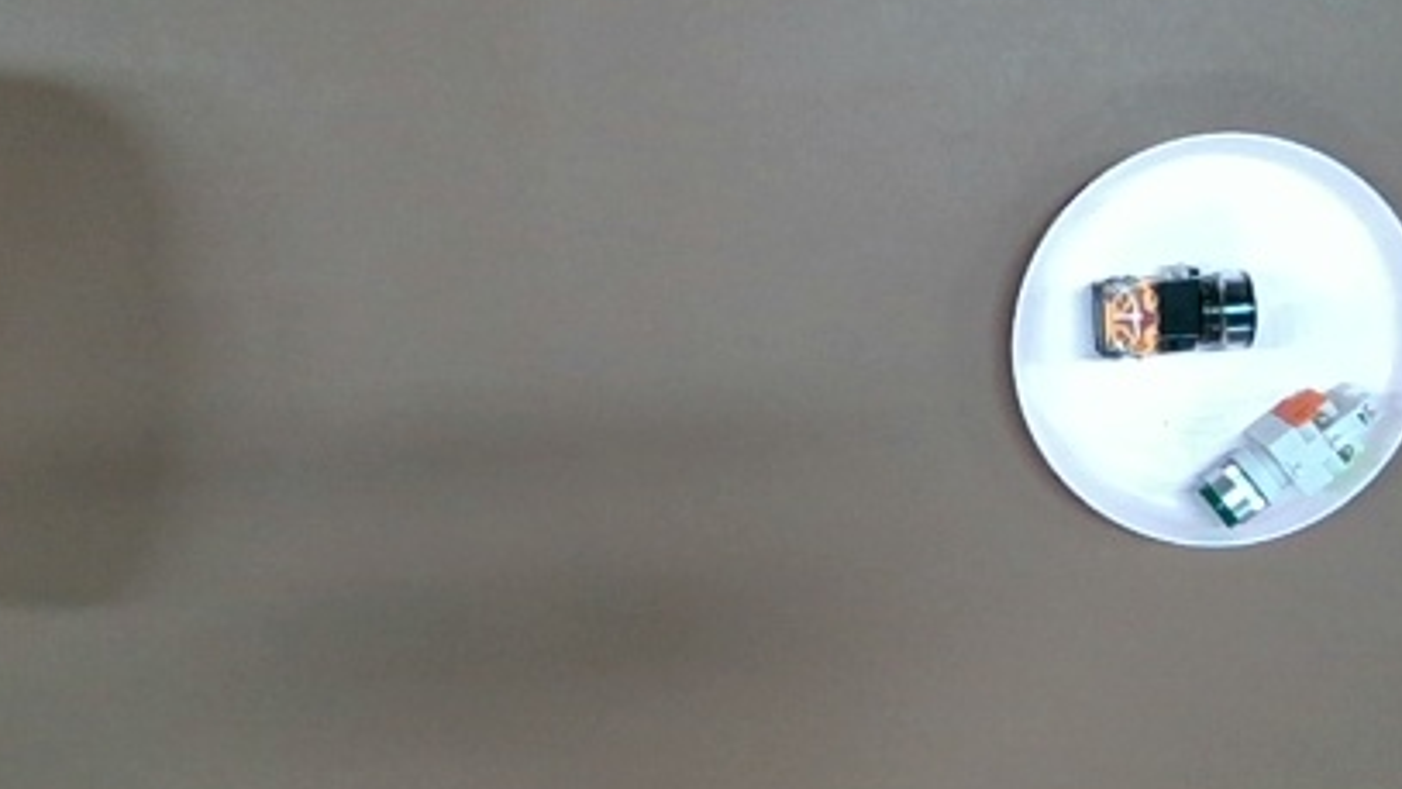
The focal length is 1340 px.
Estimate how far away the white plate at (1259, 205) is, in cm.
59.8
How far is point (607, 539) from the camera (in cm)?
63.5
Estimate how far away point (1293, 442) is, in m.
0.583
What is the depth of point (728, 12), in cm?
59.7
